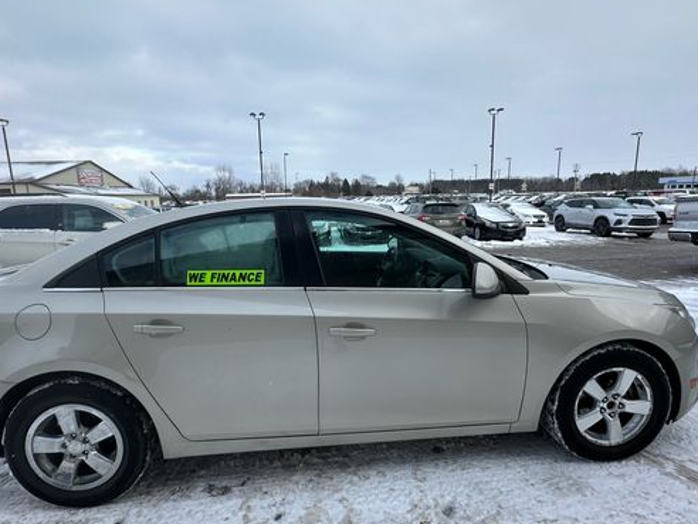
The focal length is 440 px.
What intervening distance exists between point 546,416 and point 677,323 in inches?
39.3

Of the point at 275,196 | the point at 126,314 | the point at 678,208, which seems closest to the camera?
the point at 126,314

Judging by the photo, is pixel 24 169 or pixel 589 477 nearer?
pixel 589 477

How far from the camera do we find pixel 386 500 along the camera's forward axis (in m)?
2.46

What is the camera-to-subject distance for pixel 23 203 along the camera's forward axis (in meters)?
6.07

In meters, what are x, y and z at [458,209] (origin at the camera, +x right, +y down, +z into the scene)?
(4.02, -1.93, 16.35)

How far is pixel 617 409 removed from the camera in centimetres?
275

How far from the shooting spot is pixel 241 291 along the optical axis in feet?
7.92

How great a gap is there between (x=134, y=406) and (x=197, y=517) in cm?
68

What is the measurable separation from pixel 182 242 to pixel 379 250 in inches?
44.5

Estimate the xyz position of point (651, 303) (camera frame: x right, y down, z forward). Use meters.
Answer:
(1.87, 0.25, 2.79)

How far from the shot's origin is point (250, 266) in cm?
247

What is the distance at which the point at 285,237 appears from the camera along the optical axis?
253 cm

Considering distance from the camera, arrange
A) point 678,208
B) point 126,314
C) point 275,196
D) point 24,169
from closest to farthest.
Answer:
1. point 126,314
2. point 275,196
3. point 678,208
4. point 24,169

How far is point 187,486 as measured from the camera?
258 centimetres

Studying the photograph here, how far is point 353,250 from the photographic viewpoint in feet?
8.49

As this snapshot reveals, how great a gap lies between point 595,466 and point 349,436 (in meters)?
1.54

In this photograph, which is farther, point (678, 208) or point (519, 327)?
point (678, 208)

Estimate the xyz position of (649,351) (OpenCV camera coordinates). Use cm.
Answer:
(185, 55, 278)

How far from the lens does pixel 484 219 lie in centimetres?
1635

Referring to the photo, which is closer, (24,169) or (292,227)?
(292,227)

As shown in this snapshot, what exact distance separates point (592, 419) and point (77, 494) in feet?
9.82

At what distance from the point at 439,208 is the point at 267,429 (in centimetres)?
1456
